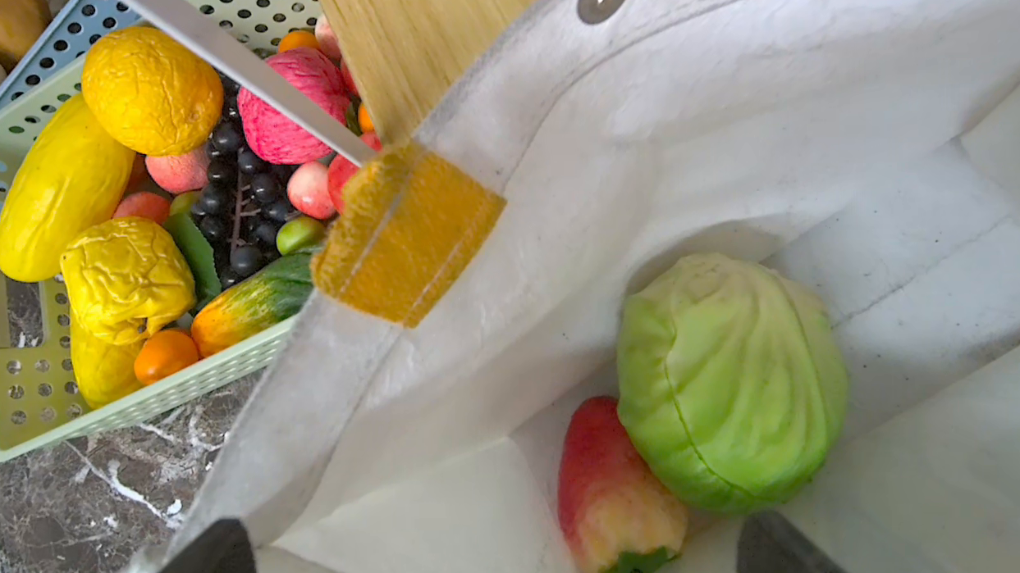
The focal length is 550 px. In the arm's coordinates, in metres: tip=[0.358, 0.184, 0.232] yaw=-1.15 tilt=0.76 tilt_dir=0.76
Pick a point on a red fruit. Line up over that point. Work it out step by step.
Red fruit: at (614, 492)
Going straight down, the gripper lands at: (604, 436)
Gap right in the image ≈ 0.005 m
Gap up in the image ≈ -0.021 m
Image right, in the arm's axes = (cos(yaw), sin(yaw)) = (cos(-1.15), sin(-1.15)) = (0.408, -0.913)
Image up, in the arm's axes = (-sin(yaw), cos(yaw)) = (0.913, 0.408)
Move = gap right · image right + gap up · image up = 0.005 · (0.408, -0.913) + (-0.021) · (0.913, 0.408) = (-0.017, -0.013) m
Target = tip + move = (0.358, 0.184) + (-0.017, -0.013) = (0.341, 0.171) m
Length of the move = √((-0.017)² + (-0.013)²) = 0.021 m
Lined up before moving (within 0.02 m)? 0.021 ≥ 0.02, so no
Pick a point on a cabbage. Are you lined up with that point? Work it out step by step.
Cabbage: at (729, 381)
Going straight down, the gripper lands at: (604, 436)
Gap right in the image ≈ 0.052 m
Gap up in the image ≈ 0.024 m
Image right, in the arm's axes = (cos(yaw), sin(yaw)) = (cos(-1.15), sin(-1.15)) = (0.408, -0.913)
Image up, in the arm's axes = (-sin(yaw), cos(yaw)) = (0.913, 0.408)
Move = gap right · image right + gap up · image up = 0.052 · (0.408, -0.913) + 0.024 · (0.913, 0.408) = (0.043, -0.038) m
Target = tip + move = (0.358, 0.184) + (0.043, -0.038) = (0.401, 0.146) m
Length of the move = √(0.043² + (-0.038)²) = 0.057 m
Lined up (within 0.02 m)? 0.057 ≥ 0.02, so no
